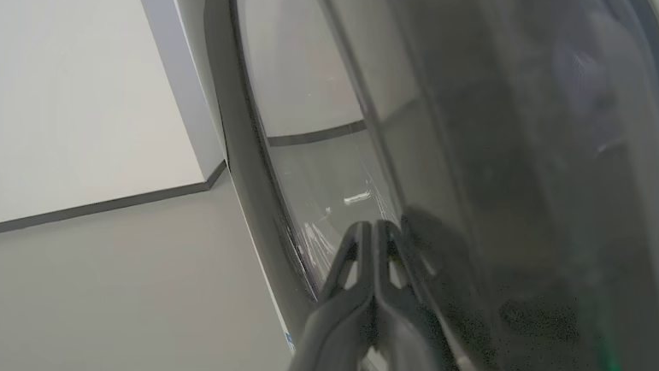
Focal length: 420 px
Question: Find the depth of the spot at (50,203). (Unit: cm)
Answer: 158.2 cm

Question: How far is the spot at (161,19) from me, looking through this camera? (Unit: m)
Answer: 1.459 m

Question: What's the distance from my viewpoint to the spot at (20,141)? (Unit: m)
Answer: 1.501 m

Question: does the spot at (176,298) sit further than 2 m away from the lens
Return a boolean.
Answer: false

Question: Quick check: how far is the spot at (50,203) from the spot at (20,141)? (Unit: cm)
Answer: 24.0 cm

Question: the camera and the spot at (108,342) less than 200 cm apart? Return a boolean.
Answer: true

